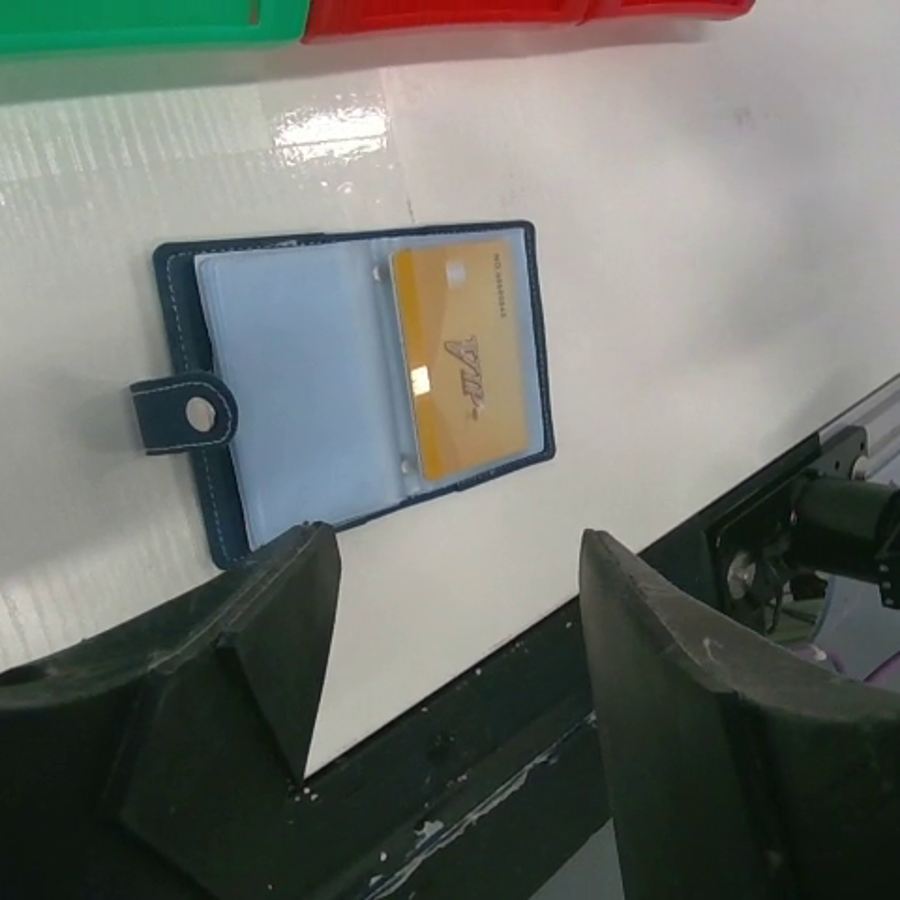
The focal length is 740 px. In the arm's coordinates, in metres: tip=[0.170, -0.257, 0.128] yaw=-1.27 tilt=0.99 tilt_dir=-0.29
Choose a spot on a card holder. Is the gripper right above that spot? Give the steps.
Card holder: pixel (360, 374)
Where the gripper would land: (241, 474)
Error right in the picture ~ 0.044 m
Error up in the picture ~ 0.031 m
Picture right, in the arm's axes = (cos(yaw), sin(yaw)) = (cos(-1.27), sin(-1.27)) = (0.296, -0.955)
Picture up, in the arm's axes = (-sin(yaw), cos(yaw)) = (0.955, 0.296)
Move = error right * picture right + error up * picture up = 0.044 * (0.296, -0.955) + 0.031 * (0.955, 0.296) = (0.043, -0.033) m
Goal = tip + move = (0.170, -0.257) + (0.043, -0.033) = (0.213, -0.290) m
Length of the move = sqrt(0.043**2 + (-0.033)**2) = 0.054 m
Lined up (within 0.02 m)? 0.054 >= 0.02, so no
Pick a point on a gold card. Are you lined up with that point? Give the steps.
Gold card: pixel (456, 291)
Where the gripper would land: (241, 474)
Error right in the picture ~ 0.085 m
Error up in the picture ~ 0.063 m
Picture right, in the arm's axes = (cos(yaw), sin(yaw)) = (cos(-1.27), sin(-1.27)) = (0.296, -0.955)
Picture up, in the arm's axes = (-sin(yaw), cos(yaw)) = (0.955, 0.296)
Move = error right * picture right + error up * picture up = 0.085 * (0.296, -0.955) + 0.063 * (0.955, 0.296) = (0.085, -0.063) m
Goal = tip + move = (0.170, -0.257) + (0.085, -0.063) = (0.255, -0.320) m
Length of the move = sqrt(0.085**2 + (-0.063)**2) = 0.106 m
Lined up (within 0.02 m)? 0.106 >= 0.02, so no
